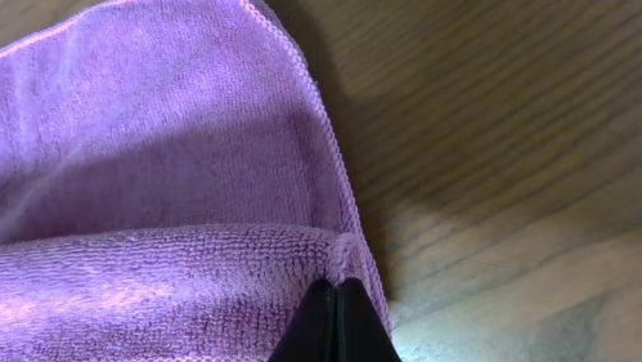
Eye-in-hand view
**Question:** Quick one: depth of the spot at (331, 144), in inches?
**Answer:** Its depth is about 6.4 in.

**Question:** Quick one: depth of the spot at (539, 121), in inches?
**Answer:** Its depth is about 5.8 in.

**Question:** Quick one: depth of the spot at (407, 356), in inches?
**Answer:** Its depth is about 6.3 in.

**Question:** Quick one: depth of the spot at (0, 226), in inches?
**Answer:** Its depth is about 8.6 in.

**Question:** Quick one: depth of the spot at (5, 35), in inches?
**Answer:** Its depth is about 8.9 in.

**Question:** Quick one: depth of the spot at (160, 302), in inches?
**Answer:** Its depth is about 5.1 in.

